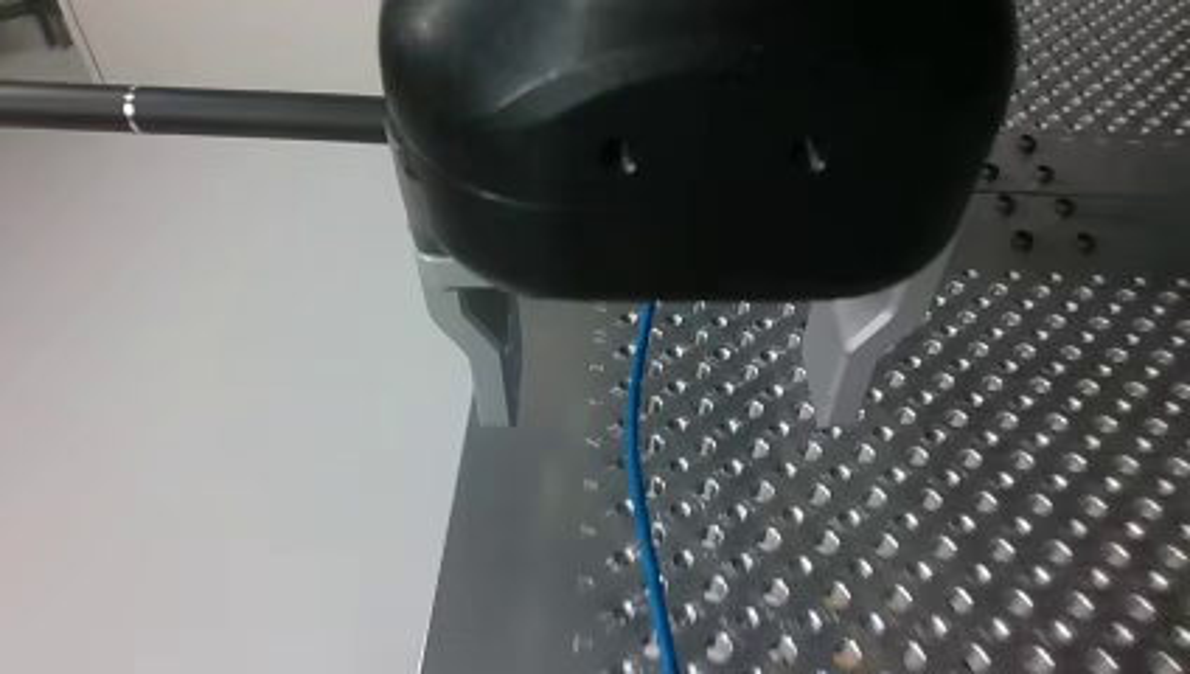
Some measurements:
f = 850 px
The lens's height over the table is 25.3 centimeters.
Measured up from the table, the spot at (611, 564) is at 0.0 centimeters.
